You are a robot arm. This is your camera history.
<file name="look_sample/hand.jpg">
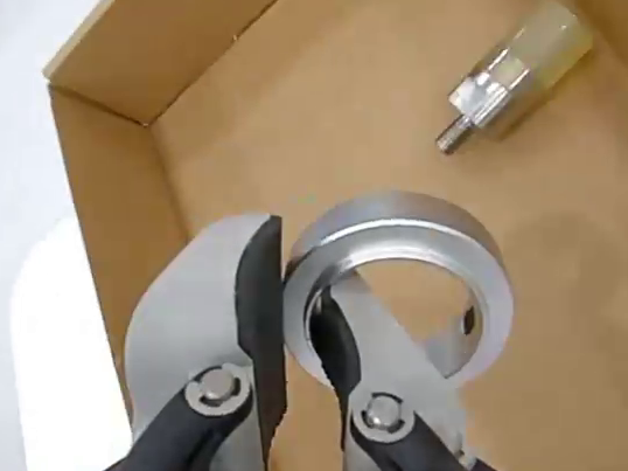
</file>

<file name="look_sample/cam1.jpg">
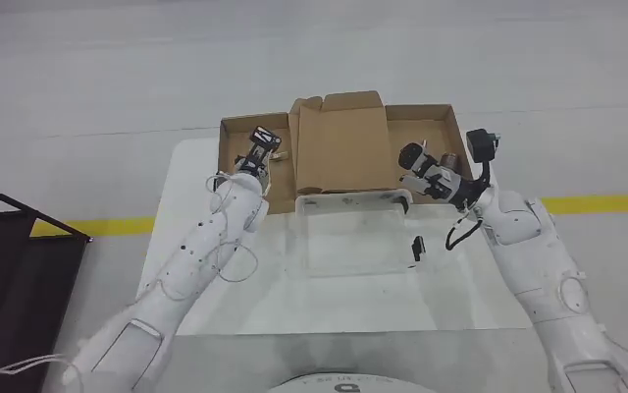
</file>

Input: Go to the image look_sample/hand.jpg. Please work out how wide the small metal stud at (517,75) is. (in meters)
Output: 0.024 m
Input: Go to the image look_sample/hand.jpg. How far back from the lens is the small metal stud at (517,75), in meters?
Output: 0.185 m
